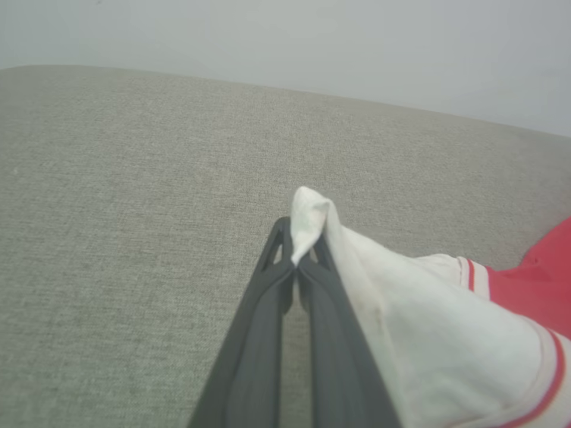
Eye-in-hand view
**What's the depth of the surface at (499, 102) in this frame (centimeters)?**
57.9 cm

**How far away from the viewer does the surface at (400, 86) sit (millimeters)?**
564 mm

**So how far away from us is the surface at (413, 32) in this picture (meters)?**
0.498 m

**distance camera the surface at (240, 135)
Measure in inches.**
10.9 in

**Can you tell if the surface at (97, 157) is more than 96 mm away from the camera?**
yes

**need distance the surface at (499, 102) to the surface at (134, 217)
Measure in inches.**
28.5 in

